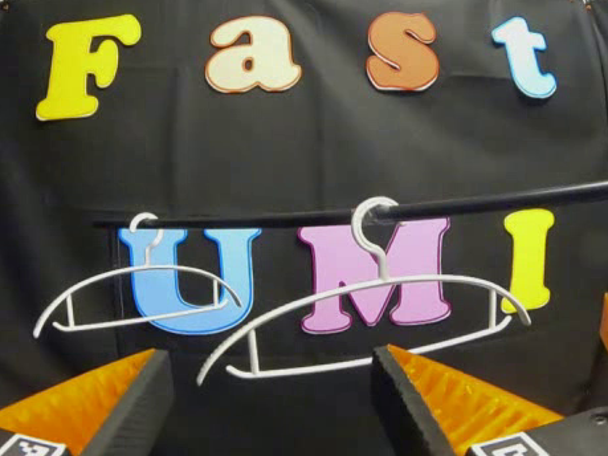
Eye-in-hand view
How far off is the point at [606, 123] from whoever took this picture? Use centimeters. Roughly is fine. 103
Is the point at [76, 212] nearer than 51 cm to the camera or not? No.
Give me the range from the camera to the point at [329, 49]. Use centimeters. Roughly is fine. 97
